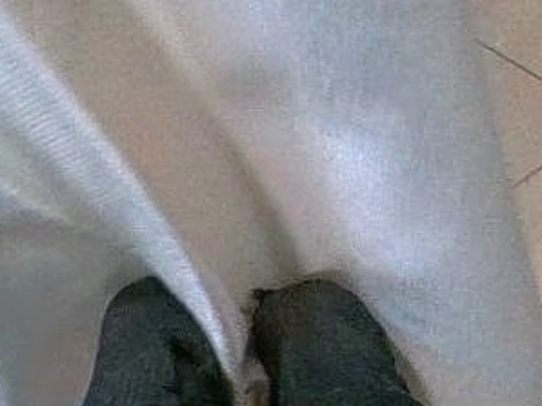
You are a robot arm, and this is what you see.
Question: Compute the depth of the spot at x=68, y=195 in camera coordinates. Measure in cm. Leave out the unit.
Answer: 7.8

Question: Compute the depth of the spot at x=35, y=199 in camera coordinates. Measure in cm. Leave out the unit.
Answer: 7.9

Question: Compute the depth of the spot at x=28, y=323 in camera coordinates. Measure in cm. Leave out the unit.
Answer: 9.5

Question: Compute the depth of the spot at x=299, y=35 in camera coordinates. Measure in cm. Leave out the unit.
Answer: 8.0

Question: Compute the depth of the spot at x=446, y=297 in camera coordinates. Measure in cm. Leave out the unit.
Answer: 9.1

Question: Compute the depth of the spot at x=206, y=286 in camera coordinates. Measure in cm. Leave out the unit.
Answer: 7.5

Question: The spot at x=186, y=239 — depth (cm)? Leave out the unit.
Answer: 8.1

